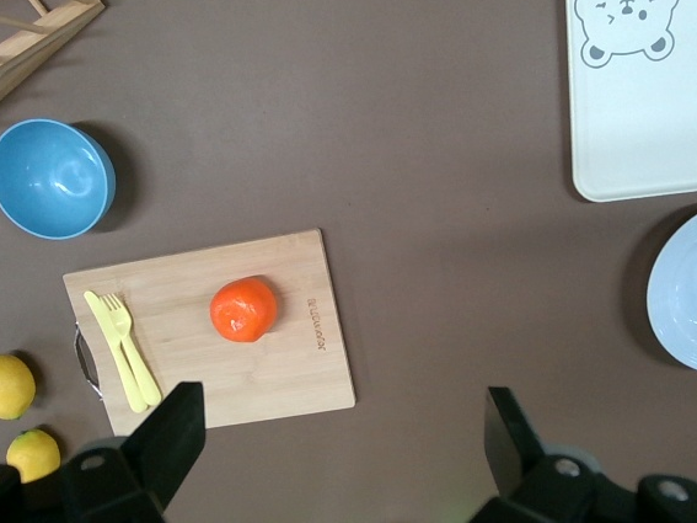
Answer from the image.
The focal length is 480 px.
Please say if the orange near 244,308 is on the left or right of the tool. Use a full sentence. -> For alignment with the orange near 244,308, the direction of travel is left.
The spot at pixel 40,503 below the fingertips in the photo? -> Yes.
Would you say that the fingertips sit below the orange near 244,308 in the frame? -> Yes.
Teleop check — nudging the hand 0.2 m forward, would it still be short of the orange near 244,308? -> yes
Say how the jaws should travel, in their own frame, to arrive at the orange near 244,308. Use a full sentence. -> The TCP reaches the orange near 244,308 after a tool-frame translation of 0.137 m to the left, 0.054 m down and 0.364 m forward.
